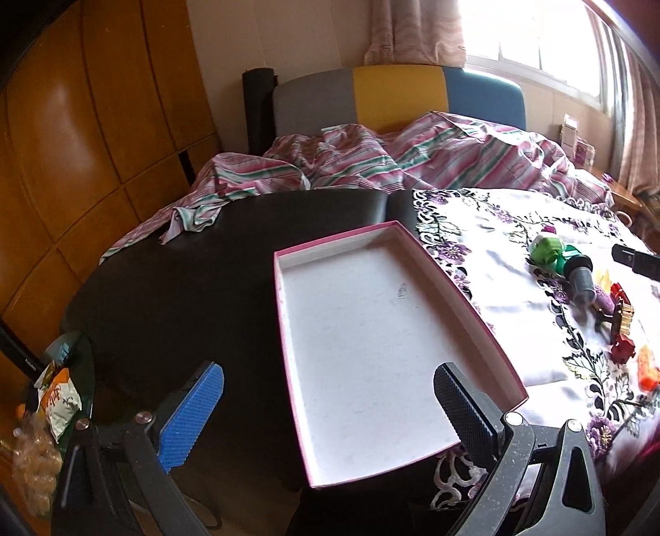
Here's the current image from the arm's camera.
1. The point at (368, 358) — depth (cm)?
Somewhere near 24.4 cm.
2. For this image, determine the depth of the point at (263, 497). I need it in cm.
Roughly 16.2 cm from the viewpoint.
3. Given 60 cm, is the point at (447, 337) nearer the camera than that?
yes
4. Tell me how far into the scene the point at (403, 114) sits, measured from the camera. I need it in cm.
It's about 80.1 cm away.
5. Need to know if the point at (222, 469) is further from the camera than the point at (391, 112).
no
6. I'm wondering how far the point at (447, 337) is from the point at (403, 114). I need it in cm.
It comes to 94.4 cm.
7. what depth is the point at (262, 372) at
I need it in cm.
Roughly 26.0 cm from the viewpoint.
